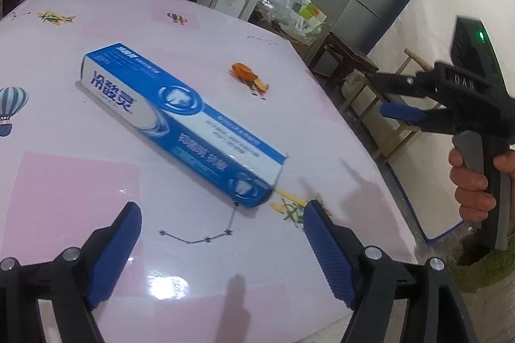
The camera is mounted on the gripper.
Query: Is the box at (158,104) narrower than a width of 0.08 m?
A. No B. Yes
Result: B.
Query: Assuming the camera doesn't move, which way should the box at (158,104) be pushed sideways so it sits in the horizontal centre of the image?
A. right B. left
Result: A.
